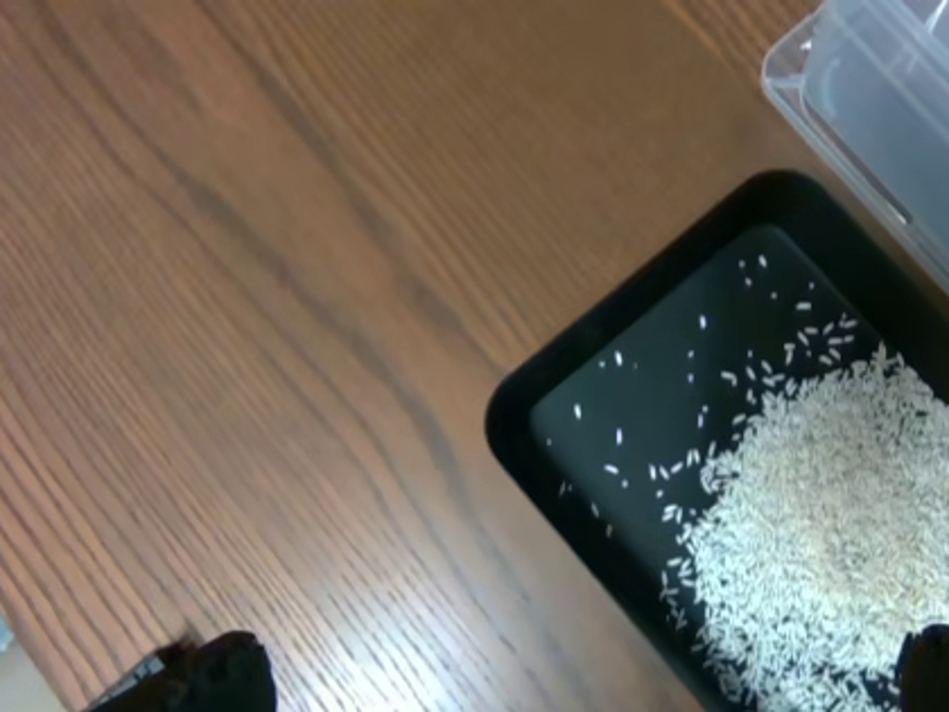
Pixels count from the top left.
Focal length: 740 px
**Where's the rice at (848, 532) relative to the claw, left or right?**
right

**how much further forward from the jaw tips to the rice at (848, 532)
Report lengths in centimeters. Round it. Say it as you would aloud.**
twenty-one centimetres

